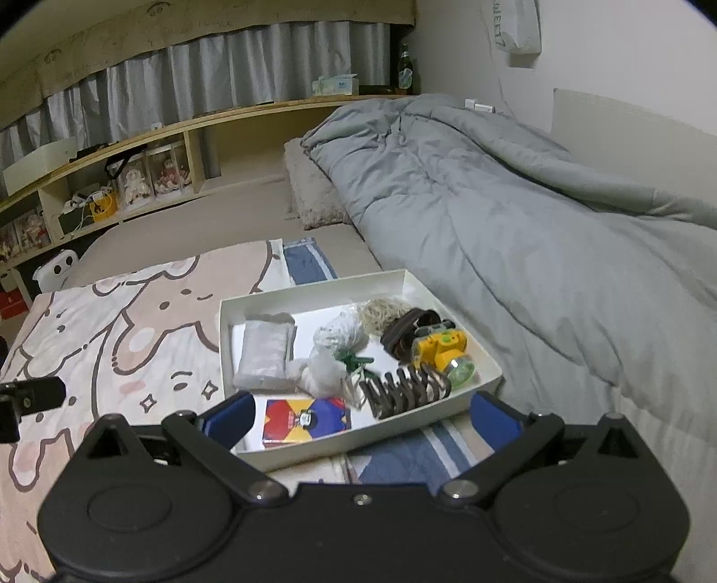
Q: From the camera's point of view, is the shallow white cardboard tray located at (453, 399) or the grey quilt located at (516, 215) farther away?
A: The grey quilt.
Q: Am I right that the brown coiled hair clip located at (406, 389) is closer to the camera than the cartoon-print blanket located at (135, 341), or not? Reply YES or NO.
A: YES.
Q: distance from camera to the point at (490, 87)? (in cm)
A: 93.0 cm.
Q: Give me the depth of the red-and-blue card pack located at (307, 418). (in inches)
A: 13.8 in.
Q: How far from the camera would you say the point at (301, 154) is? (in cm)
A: 95.1 cm.
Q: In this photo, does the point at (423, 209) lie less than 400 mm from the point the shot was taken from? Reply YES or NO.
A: NO.
